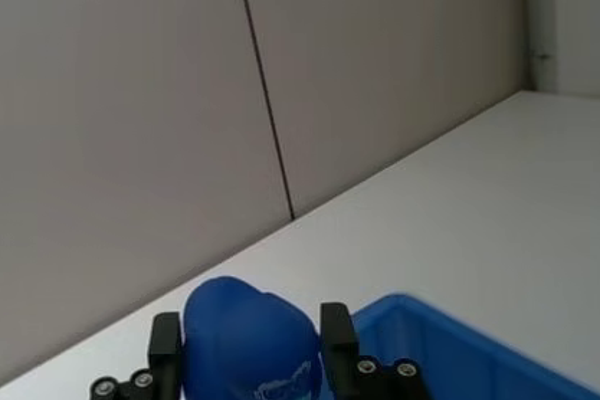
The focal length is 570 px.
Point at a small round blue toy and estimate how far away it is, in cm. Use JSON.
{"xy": [252, 364], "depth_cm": 15.5}
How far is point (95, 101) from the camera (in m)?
0.468
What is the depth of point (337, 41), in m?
0.595
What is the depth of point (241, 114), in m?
0.547
